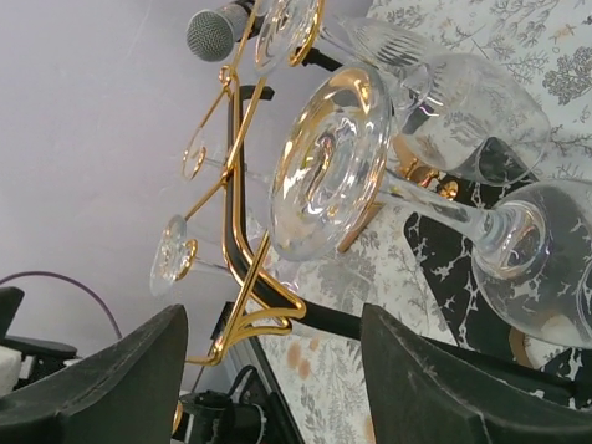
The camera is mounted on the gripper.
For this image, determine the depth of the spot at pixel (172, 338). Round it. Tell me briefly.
The z-distance from the camera to the spot at pixel (172, 338) is 12 cm.
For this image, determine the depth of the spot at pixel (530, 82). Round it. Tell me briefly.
The z-distance from the camera to the spot at pixel (530, 82) is 49 cm.
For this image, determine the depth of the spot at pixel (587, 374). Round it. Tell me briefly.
The z-distance from the camera to the spot at pixel (587, 374) is 34 cm.
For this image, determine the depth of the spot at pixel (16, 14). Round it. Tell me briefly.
The z-distance from the camera to the spot at pixel (16, 14) is 70 cm.
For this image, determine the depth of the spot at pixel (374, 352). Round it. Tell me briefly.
The z-distance from the camera to the spot at pixel (374, 352) is 13 cm.
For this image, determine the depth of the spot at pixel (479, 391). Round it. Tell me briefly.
The z-distance from the camera to the spot at pixel (479, 391) is 8 cm.
